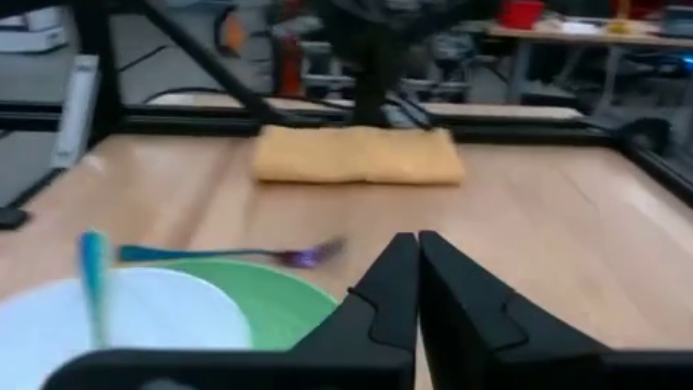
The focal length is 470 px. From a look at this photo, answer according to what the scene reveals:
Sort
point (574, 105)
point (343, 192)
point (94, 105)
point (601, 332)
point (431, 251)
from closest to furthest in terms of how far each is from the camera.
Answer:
point (431, 251), point (601, 332), point (343, 192), point (94, 105), point (574, 105)

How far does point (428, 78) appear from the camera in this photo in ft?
7.242

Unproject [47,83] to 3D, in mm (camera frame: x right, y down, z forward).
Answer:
(-1973, -735, 3158)

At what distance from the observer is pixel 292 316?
1.071 feet

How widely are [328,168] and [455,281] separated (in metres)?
0.472

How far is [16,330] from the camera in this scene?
257mm

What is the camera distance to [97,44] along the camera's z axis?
0.602 m

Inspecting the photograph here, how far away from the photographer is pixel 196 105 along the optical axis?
710 millimetres

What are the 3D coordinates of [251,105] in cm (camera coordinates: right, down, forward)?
(-12.9, -12.2, 64.6)

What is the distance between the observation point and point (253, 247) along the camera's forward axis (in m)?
0.435

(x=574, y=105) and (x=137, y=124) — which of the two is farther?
(x=574, y=105)

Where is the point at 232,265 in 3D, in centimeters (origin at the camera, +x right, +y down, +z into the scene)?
(-8.2, 5.0, 35.0)

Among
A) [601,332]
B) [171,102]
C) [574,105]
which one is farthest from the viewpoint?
[574,105]

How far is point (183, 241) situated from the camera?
43.9cm

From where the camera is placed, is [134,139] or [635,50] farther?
[635,50]

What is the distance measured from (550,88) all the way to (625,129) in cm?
258.3

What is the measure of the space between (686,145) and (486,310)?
136.43 inches

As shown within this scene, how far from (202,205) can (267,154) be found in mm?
99

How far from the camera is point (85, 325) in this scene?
269 millimetres

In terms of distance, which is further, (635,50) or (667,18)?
(635,50)

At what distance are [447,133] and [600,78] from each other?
2.582 m

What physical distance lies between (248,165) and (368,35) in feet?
0.757

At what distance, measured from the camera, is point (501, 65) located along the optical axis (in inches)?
147.55
